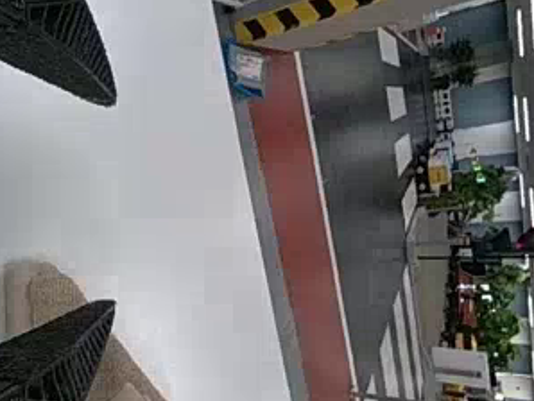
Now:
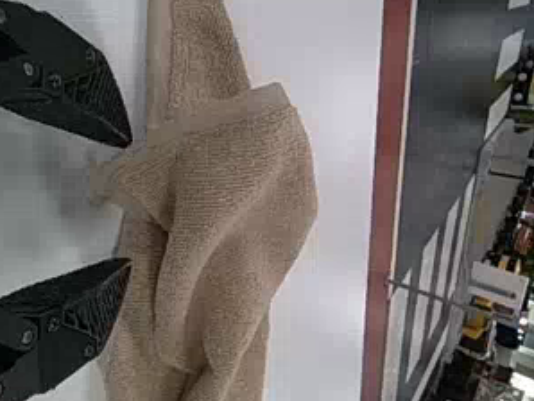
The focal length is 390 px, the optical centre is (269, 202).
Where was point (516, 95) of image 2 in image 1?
[421, 185]
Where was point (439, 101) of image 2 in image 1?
[355, 206]
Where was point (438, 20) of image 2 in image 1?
[333, 137]
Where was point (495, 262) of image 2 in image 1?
[451, 341]
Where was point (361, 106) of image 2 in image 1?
[250, 290]
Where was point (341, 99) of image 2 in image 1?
[228, 293]
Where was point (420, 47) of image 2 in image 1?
[325, 166]
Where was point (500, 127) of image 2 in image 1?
[416, 216]
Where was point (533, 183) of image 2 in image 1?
[459, 258]
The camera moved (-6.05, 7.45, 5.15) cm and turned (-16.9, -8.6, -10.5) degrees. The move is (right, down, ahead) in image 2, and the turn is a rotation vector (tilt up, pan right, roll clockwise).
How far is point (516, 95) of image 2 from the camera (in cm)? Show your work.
In image 1: (421, 185)
Lens distortion: small
Corrected for the turn = (421, 185) rotated by (16.9, 8.6, 10.5) degrees = (515, 98)
Disparity in y = 98 − 95 = 3 px, too small to triangulate
Estimated depth ≈ 758.0 cm
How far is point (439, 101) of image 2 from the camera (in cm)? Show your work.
In image 1: (355, 206)
Lens distortion: small
Corrected for the turn = (355, 206) rotated by (16.9, 8.6, 10.5) degrees = (432, 109)
Disparity in y = 109 − 101 = 8 px, too small to triangulate
Estimated depth ≈ 362.5 cm
